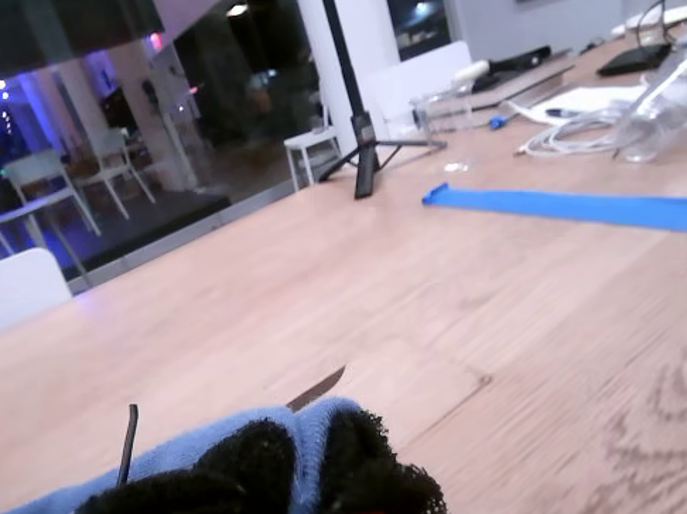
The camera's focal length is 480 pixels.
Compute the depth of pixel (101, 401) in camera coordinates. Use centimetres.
I'd estimate 39.1 cm.
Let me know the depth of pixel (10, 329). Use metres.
That's 0.654 m.
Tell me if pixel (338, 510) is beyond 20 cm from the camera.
no
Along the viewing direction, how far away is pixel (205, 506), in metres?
Around 0.078 m.
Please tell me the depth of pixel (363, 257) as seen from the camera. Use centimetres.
Roughly 52.6 cm.
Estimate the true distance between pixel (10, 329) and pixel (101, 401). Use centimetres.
Estimated: 38.9 cm.
